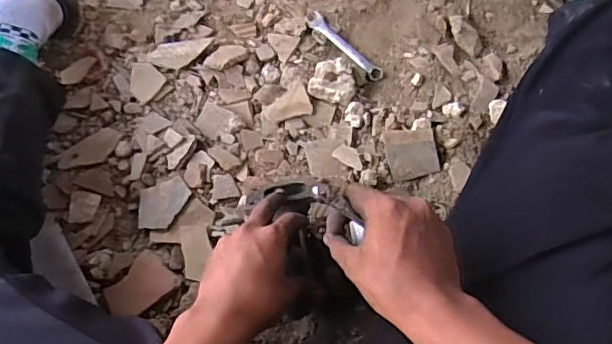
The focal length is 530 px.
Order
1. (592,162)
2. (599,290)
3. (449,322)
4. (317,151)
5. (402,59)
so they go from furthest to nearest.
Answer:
1. (402,59)
2. (317,151)
3. (592,162)
4. (599,290)
5. (449,322)

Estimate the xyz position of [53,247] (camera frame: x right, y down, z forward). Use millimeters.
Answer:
(-292, 87, 620)

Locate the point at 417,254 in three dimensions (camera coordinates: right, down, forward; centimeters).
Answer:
(8.4, 6.3, 40.2)

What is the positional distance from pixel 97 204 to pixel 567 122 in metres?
0.570

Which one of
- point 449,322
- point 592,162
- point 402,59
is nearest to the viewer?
point 449,322

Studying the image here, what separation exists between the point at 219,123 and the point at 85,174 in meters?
0.186

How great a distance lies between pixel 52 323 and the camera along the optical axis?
43.4cm

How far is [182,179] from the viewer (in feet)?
2.261

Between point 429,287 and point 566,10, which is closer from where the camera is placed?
point 429,287

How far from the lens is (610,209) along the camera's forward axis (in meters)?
0.469

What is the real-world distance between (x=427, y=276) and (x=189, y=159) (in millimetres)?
405

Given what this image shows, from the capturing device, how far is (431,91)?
75.9cm

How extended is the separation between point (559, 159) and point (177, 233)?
432mm

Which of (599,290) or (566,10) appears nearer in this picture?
(599,290)

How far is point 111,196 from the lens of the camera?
0.685 meters

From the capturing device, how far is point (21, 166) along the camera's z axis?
591 mm

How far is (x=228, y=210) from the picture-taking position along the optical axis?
2.169 ft

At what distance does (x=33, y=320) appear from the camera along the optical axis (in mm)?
430

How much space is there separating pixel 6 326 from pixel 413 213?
13.06 inches

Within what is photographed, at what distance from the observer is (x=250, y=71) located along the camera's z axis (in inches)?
31.10

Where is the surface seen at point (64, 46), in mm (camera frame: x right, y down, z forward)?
(-358, -186, 791)

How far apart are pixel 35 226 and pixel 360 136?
41.4cm

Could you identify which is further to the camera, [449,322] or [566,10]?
[566,10]
